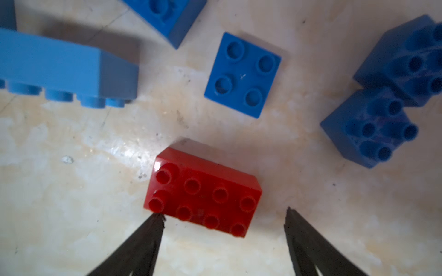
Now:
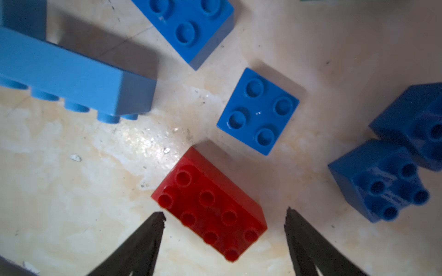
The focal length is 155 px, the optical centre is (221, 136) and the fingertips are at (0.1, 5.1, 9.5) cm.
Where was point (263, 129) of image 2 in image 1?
[250, 90]
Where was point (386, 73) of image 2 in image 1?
[361, 23]
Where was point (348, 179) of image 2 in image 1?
[341, 130]
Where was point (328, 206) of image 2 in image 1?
[326, 165]
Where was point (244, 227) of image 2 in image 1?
[239, 198]
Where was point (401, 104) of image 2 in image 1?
[379, 49]
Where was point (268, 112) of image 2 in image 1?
[253, 73]
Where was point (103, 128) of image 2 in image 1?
[91, 123]
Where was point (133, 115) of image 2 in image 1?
[120, 102]
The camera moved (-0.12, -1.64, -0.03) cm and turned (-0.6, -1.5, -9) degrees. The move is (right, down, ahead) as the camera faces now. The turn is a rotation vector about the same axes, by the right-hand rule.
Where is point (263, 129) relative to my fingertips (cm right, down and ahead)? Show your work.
Match in image 1: (250, 90)
Lens distortion: small
Corrected for the turn = (250, 90) rotated by (0.6, 1.5, 9) degrees = (261, 93)
Disparity in y = 93 - 129 = -36 px
Pixels from centre = 93 - 136 = -43 px
Depth = (focal length * move down - pixels from centre * move ahead) / disparity = (155 * (-1.64) - (-43) * (-0.03)) / (-36) = (-254.2 - 1.29) / (-36) = -255.49 / (-36) = 7.1 cm
Right of the camera = (x - centre x) * depth / focal length = (263 - 221) * 7.1 / 155 = 1.9 cm
Down from the camera = (y - centre y) * depth / focal length = (129 - 136) * 7.1 / 155 = -0.3 cm
Offset = (right, down, depth) - fingertips = (1.9, -0.3, 7.1) - (0.1, 5.1, 9.5) = (1.8, -5.4, -2.4) cm
Is that point where the fingertips would close? no
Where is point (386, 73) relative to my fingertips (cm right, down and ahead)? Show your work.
Match in image 1: (361, 23)
Lens distortion: small, but non-square pixels can throw off triangulation
Estimated depth ≈ 9.3 cm
Right of the camera ≈ 10.0 cm
Down from the camera ≈ -3.5 cm
Offset = (right, down, depth) - fingertips = (10.0, -3.5, 9.3) - (0.1, 5.1, 9.5) = (9.9, -8.6, -0.2) cm
Is that point where the fingertips would close? no
